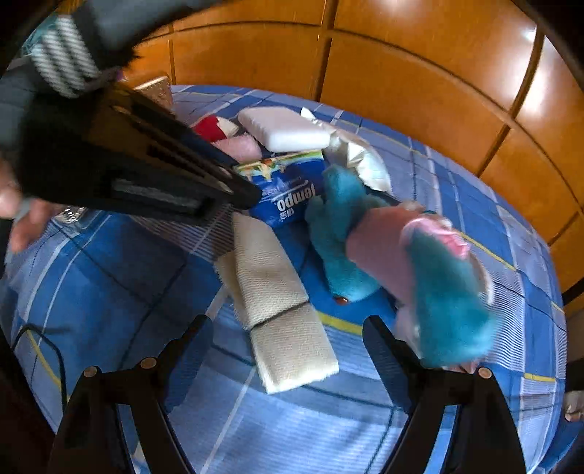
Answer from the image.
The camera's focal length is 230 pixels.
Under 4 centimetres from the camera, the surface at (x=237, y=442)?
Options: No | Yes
No
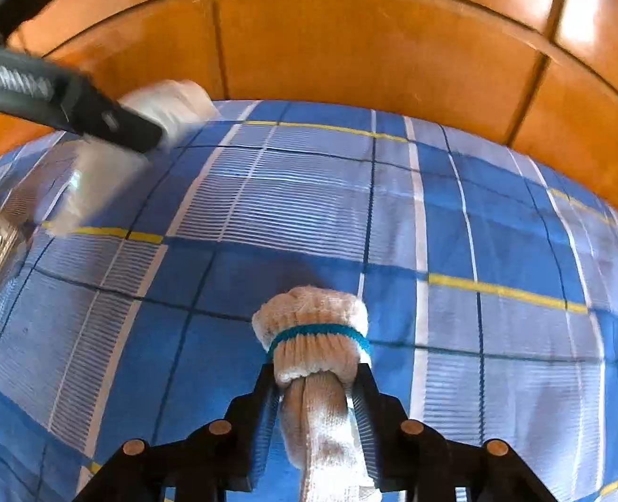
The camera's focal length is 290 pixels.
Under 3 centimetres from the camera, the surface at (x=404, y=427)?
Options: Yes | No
No
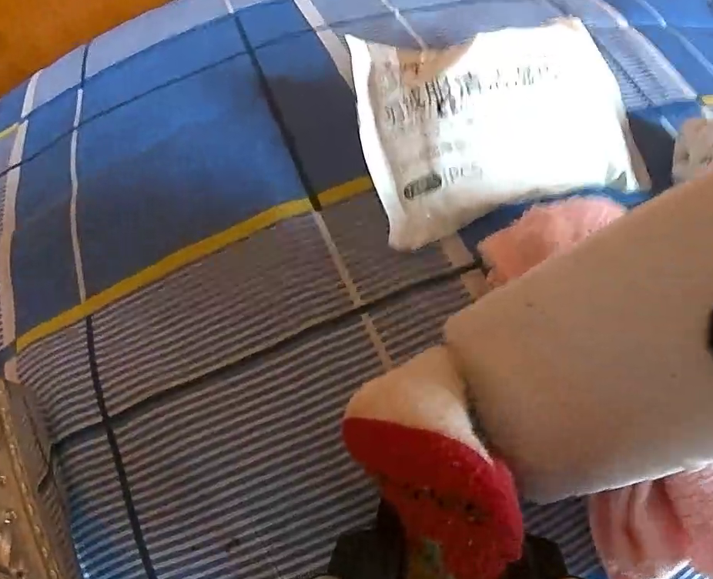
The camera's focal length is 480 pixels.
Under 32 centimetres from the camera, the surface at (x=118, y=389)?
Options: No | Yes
Yes
